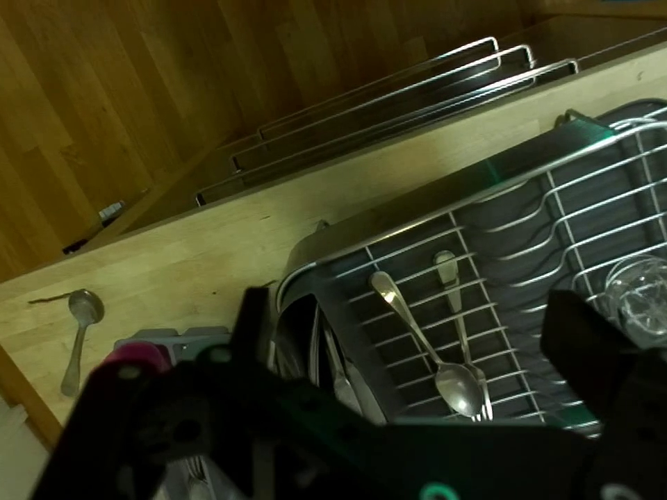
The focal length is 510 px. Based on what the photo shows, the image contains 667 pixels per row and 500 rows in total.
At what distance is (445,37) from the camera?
128.4 cm

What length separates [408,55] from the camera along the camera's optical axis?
51.57 inches

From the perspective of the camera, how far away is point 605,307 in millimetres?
504

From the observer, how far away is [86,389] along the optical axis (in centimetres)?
10.0

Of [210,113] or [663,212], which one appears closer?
[663,212]

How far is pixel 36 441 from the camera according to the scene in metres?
1.97

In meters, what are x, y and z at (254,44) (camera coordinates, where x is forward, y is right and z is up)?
(1.335, -0.208, 0.540)

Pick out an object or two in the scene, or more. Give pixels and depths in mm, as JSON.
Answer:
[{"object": "fork", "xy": [450, 278], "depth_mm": 507}, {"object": "spoon", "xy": [405, 315], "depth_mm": 516}]

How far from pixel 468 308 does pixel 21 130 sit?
4.966ft

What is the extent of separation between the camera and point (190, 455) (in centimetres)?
11.5

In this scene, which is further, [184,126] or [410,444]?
[184,126]

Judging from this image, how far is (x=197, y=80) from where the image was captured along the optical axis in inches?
54.61

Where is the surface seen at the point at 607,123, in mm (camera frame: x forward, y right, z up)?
(448, 233, 108)

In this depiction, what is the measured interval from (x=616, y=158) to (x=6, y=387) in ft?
7.14

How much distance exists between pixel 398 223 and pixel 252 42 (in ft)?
3.53

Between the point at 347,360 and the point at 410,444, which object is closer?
the point at 410,444

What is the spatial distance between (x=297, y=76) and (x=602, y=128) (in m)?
1.06

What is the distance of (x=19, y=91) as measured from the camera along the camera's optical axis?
1.45 m
